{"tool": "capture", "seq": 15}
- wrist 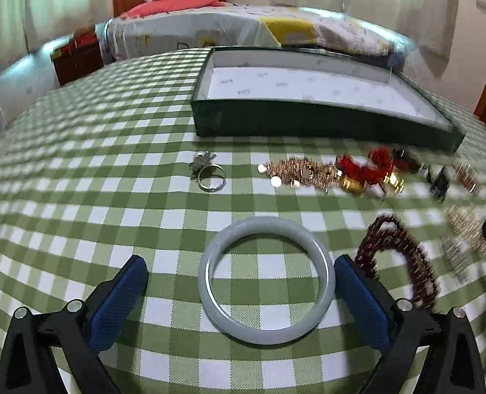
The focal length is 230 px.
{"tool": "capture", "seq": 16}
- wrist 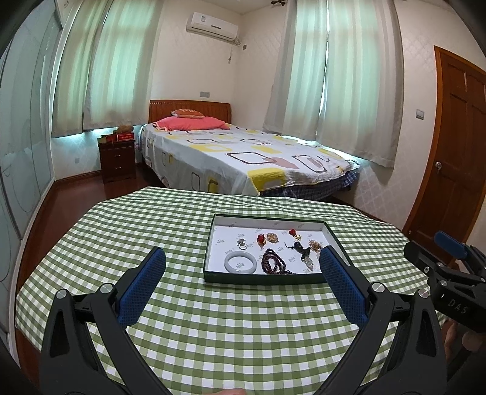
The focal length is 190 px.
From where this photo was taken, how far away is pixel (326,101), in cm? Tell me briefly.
164.7 centimetres from the camera.
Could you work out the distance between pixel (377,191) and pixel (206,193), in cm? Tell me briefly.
About 166.5 centimetres.
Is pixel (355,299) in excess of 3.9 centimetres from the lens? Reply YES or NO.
YES
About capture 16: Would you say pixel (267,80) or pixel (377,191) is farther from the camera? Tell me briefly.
The more distant is pixel (267,80).
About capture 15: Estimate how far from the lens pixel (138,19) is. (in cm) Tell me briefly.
104.2 centimetres from the camera.
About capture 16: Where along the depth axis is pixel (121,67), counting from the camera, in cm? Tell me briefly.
It's 152.4 centimetres away.
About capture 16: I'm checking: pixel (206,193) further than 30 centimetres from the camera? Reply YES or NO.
YES
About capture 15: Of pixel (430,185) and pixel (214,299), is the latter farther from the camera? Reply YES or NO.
NO
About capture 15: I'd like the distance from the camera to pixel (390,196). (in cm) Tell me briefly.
Close to 15.0 centimetres.
